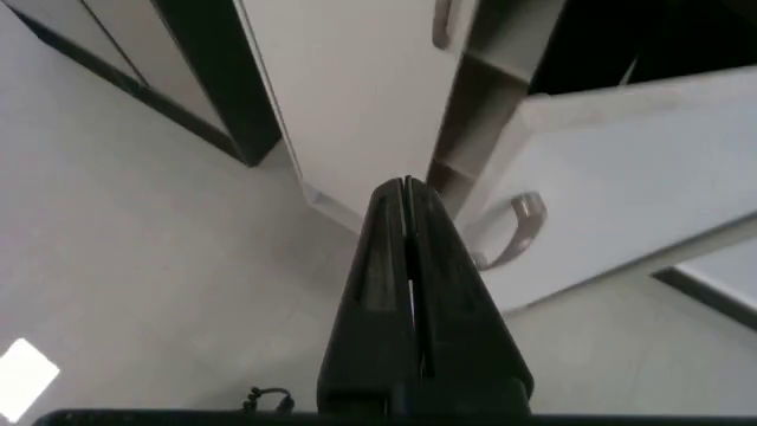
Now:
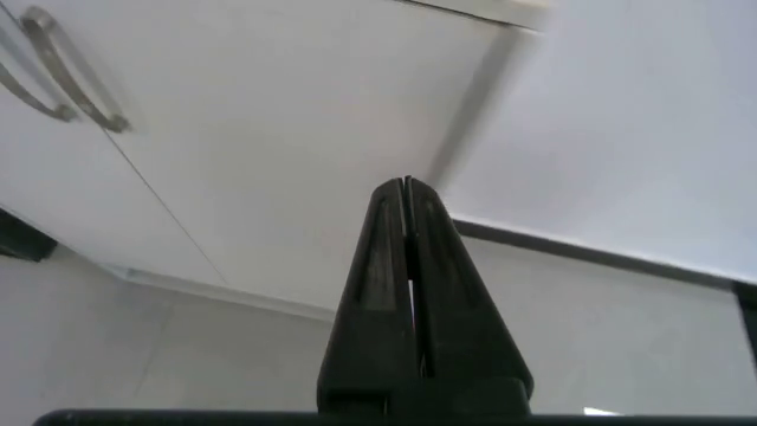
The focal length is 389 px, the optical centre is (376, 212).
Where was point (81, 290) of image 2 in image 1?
[275, 200]
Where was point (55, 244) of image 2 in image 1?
[263, 155]
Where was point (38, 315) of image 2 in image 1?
[241, 210]
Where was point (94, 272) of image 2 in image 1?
[288, 189]
